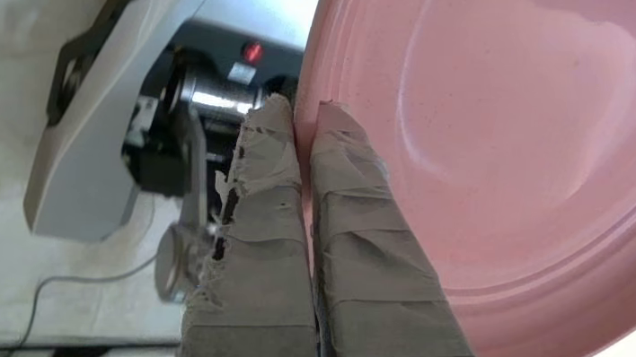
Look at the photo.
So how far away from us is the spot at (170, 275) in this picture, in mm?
The camera sees the spot at (170, 275) at a depth of 805 millimetres.

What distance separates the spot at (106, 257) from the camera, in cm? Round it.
In camera coordinates, the spot at (106, 257) has a depth of 142 centimetres.

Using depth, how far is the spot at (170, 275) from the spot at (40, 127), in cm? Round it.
The Euclidean distance from the spot at (170, 275) to the spot at (40, 127) measures 59 centimetres.

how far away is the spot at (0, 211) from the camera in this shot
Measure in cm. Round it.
The camera is separated from the spot at (0, 211) by 127 centimetres.

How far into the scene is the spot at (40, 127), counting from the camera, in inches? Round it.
The z-distance from the camera to the spot at (40, 127) is 46 inches.

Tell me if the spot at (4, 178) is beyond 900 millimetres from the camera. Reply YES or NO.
YES.

